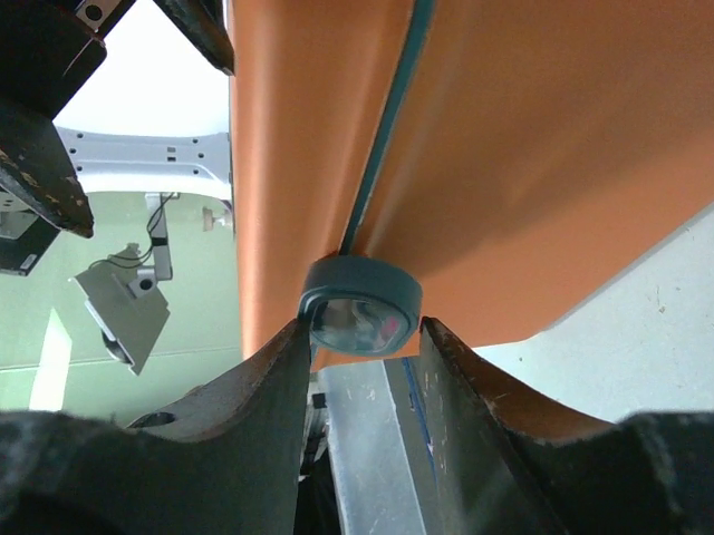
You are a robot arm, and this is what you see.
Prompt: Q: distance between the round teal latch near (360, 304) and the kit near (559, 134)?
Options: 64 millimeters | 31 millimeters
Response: 64 millimeters

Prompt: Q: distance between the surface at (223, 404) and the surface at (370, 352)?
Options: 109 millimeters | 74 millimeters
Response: 74 millimeters

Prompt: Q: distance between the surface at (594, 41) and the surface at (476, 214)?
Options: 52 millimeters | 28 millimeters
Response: 52 millimeters

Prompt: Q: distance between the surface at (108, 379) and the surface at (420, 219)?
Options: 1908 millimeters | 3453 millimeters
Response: 1908 millimeters

